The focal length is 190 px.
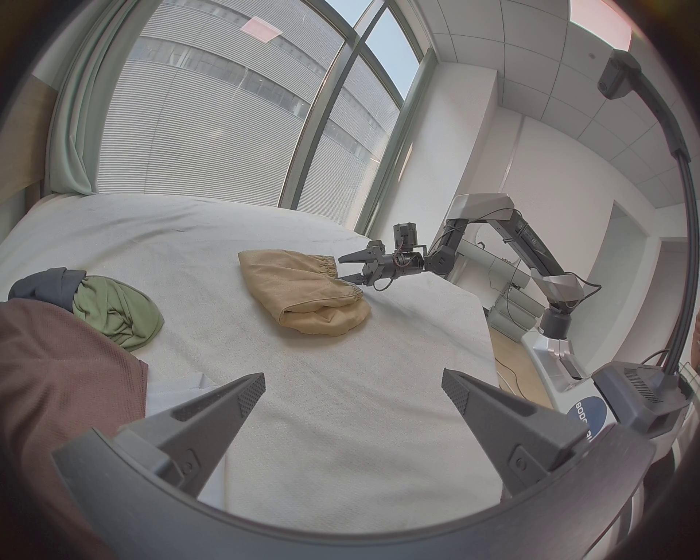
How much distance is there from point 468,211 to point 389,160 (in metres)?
1.919

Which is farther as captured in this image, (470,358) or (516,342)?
(516,342)

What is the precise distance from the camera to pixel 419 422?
206 millimetres

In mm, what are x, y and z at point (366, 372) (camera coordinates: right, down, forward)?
(25, 137, 265)

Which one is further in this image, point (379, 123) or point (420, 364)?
point (379, 123)

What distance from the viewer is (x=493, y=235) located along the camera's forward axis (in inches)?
83.52

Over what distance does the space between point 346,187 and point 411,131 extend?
1.066m

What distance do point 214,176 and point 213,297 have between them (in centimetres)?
112.8

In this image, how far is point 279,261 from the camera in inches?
15.04

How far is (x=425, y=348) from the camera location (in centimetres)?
37.2

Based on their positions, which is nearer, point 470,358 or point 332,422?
point 332,422

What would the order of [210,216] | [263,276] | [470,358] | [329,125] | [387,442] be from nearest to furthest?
[387,442] → [263,276] → [470,358] → [210,216] → [329,125]

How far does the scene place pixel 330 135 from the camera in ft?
4.411

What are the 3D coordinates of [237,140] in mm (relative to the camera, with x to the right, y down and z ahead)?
(-713, -885, 915)

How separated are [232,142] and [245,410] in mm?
1419

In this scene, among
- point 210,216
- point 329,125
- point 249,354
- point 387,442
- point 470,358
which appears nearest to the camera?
point 387,442

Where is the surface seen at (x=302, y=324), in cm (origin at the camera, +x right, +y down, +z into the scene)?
(-6.8, 6.3, 26.4)

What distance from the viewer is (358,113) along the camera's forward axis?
1.403 meters

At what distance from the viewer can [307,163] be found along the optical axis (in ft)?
4.262

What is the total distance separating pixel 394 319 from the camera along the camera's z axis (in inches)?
17.17

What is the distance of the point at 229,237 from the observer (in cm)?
49.8

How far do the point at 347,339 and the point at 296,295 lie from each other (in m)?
0.116

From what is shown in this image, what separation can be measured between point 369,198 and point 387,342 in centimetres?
199.1
